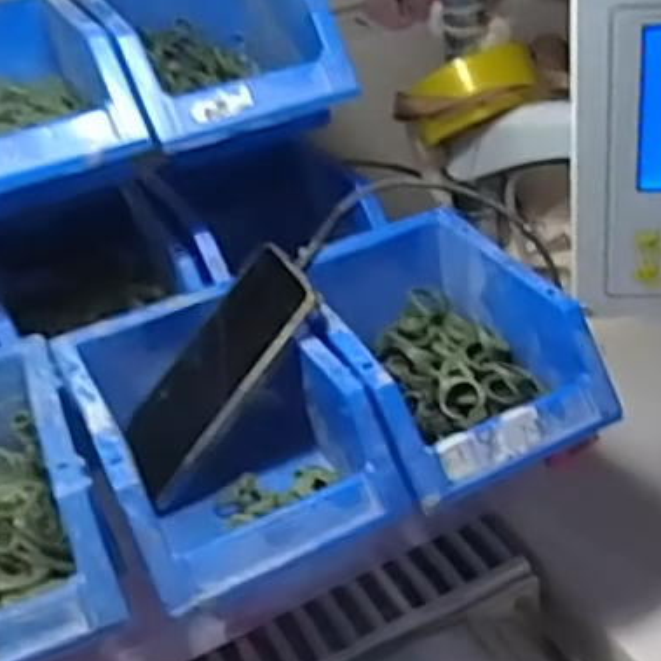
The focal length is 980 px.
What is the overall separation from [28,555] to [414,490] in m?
0.189

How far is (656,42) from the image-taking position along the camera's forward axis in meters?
0.441

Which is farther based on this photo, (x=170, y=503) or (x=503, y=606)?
(x=503, y=606)

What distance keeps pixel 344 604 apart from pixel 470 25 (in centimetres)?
39.7

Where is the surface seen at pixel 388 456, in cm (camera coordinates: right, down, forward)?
(2.9, 6.1, 47.2)

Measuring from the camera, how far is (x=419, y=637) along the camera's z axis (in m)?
0.560

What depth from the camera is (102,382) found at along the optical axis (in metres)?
0.557

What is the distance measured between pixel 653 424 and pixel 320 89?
37.1cm

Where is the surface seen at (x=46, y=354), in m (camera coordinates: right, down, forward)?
(-0.146, 0.013, 0.538)

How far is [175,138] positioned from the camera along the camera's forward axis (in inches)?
21.86

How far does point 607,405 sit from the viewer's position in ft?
1.637

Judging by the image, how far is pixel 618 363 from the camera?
2.493 feet

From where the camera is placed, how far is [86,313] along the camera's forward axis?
654 millimetres

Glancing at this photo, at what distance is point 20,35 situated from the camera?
0.653 m

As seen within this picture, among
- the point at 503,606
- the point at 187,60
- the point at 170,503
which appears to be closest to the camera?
the point at 170,503

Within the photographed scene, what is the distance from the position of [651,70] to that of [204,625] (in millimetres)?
334

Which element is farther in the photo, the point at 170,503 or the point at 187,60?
the point at 187,60

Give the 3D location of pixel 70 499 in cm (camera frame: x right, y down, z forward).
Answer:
(-11.2, 7.5, 45.1)

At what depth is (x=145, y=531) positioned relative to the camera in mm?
440

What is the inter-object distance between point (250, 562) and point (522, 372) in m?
0.182

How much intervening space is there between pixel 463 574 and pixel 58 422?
26.0cm

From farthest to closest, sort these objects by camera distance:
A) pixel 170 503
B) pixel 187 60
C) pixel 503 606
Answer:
pixel 187 60, pixel 503 606, pixel 170 503
